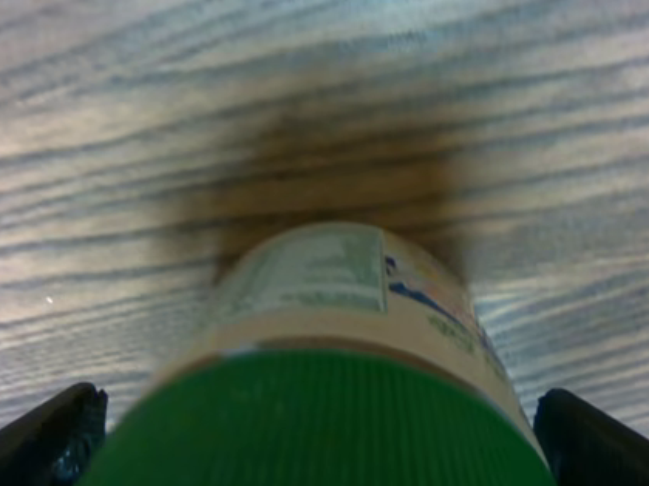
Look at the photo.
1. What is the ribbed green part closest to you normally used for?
It looks like a screw cap, which is normally used to close a container.
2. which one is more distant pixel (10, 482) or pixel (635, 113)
Pixel (635, 113).
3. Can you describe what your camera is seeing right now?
A container with a ribbed green lid and a pale printed label is seen up close over a wood-grain surface, with dark gripper tips at the lower left and right edges.
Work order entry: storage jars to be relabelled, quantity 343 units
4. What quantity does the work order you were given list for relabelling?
343 units
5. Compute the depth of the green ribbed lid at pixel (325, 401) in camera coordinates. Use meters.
Roughly 0.062 meters.
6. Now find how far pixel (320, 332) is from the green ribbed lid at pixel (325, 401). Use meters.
Roughly 0.013 meters.
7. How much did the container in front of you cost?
I can't tell its price from the photo.
